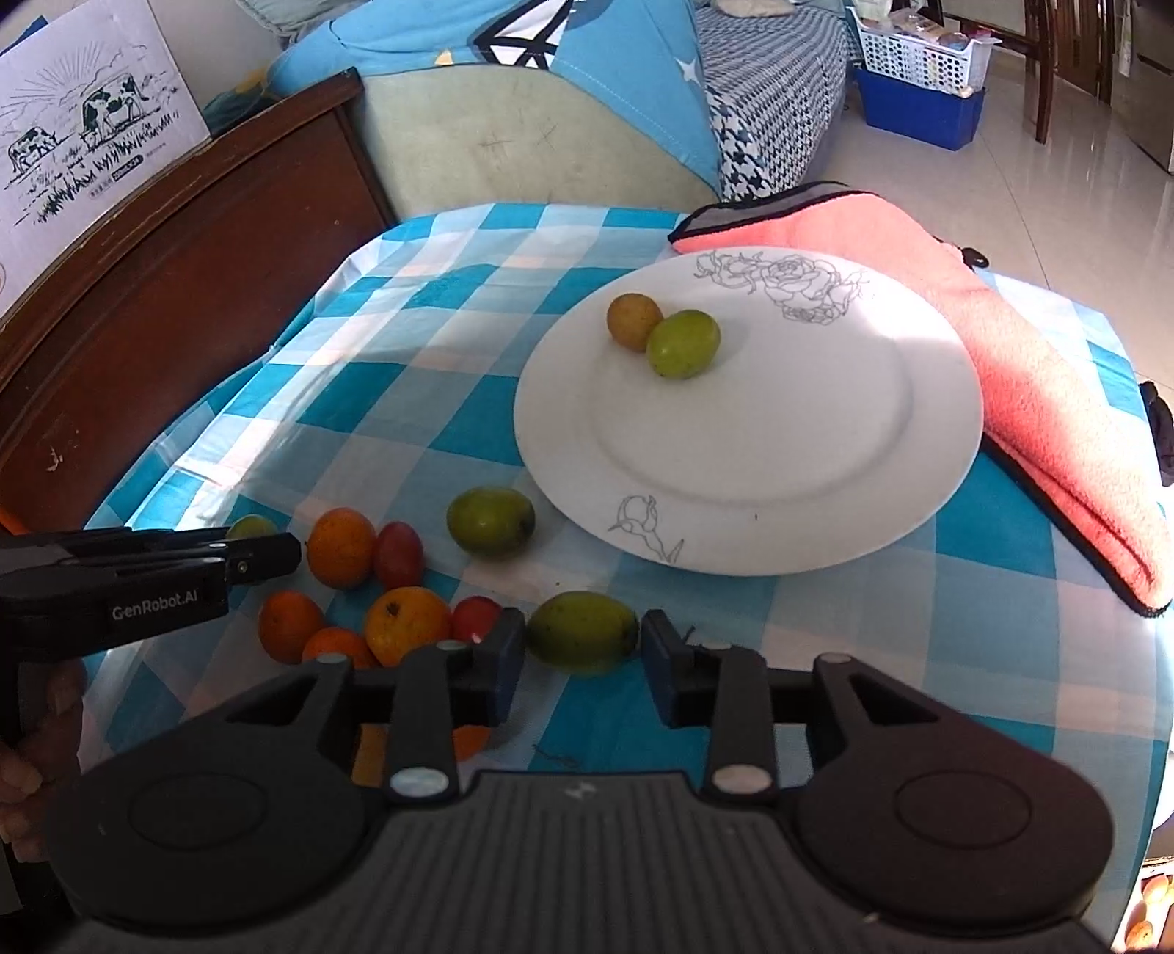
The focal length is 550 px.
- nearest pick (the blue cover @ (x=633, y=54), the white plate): The white plate
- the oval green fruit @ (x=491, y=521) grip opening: 34 millimetres
